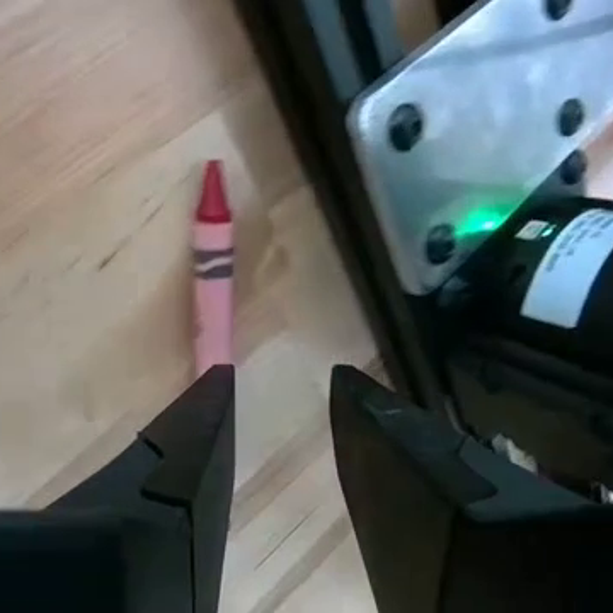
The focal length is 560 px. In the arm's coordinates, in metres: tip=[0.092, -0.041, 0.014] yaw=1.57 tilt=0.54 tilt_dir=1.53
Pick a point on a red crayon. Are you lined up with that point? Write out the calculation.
Red crayon: pixel (215, 213)
Where the gripper would land: (229, 343)
Error right in the image ≈ -0.003 m
Error up in the image ≈ 0.031 m
Image right, in the arm's axes = (cos(yaw), sin(yaw)) = (cos(1.57), sin(1.57)) = (0.001, 1.000)
Image up, in the arm's axes = (-sin(yaw), cos(yaw)) = (-1.000, 0.001)
Move = error right × image right + error up × image up = -0.003 × (0.001, 1.000) + 0.031 × (-1.000, 0.001) = (-0.031, -0.003) m
New position = tip + move = (0.092, -0.041) + (-0.031, -0.003) = (0.061, -0.044) m
Distance to move = √((-0.031)² + (-0.003)²) = 0.031 m
Lined up (within 0.02 m)? 0.031 ≥ 0.02, so no
